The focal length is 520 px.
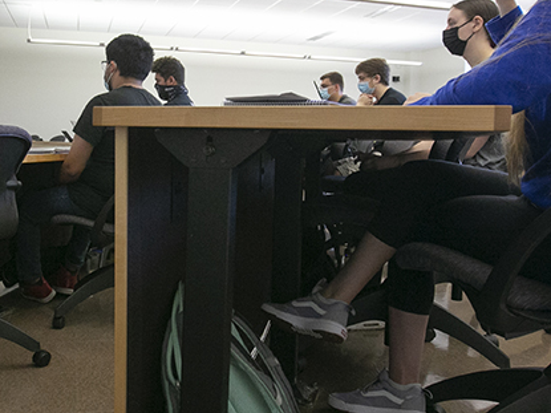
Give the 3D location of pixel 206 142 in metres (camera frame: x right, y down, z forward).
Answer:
(-0.11, -0.10, 0.75)

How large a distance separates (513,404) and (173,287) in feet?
2.26

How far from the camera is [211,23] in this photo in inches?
322

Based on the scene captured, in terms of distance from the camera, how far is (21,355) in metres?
1.76

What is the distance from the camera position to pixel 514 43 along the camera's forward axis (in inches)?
33.8

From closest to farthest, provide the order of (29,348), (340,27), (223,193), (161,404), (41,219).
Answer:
(223,193), (161,404), (29,348), (41,219), (340,27)

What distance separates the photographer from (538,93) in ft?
2.76

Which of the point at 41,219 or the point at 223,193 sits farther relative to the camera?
the point at 41,219

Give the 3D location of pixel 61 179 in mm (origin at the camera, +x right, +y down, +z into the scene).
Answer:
(-974, -121, 2215)

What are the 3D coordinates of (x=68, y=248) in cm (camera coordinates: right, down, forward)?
(-106, 21, 252)

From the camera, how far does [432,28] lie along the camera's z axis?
339 inches

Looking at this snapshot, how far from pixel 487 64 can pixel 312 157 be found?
1.00m

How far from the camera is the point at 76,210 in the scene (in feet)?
7.32

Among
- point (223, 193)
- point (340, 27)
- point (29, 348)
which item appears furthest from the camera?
point (340, 27)

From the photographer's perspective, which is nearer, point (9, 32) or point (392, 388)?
point (392, 388)

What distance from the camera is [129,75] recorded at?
2.39m

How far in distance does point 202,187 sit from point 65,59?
979 cm

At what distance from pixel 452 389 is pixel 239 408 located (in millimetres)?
612

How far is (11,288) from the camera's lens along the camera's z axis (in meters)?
2.58

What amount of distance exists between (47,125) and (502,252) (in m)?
9.69

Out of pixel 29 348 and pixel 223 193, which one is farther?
pixel 29 348

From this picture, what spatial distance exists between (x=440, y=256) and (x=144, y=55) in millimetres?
1813

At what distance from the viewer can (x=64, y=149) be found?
262 cm
